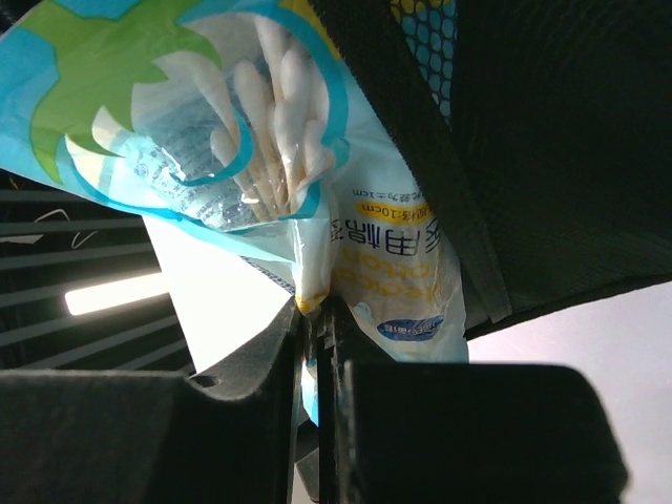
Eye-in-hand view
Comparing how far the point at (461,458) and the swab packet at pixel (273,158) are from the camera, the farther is the swab packet at pixel (273,158).
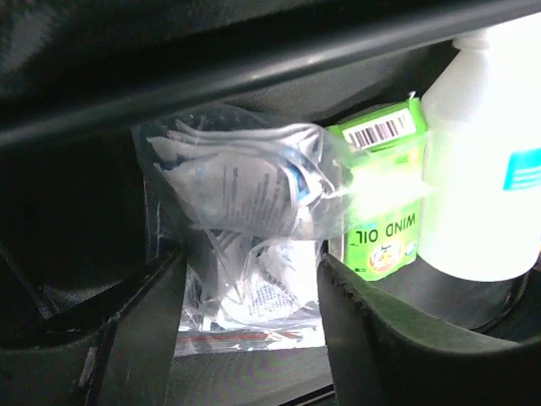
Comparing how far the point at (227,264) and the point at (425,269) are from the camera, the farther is the point at (425,269).
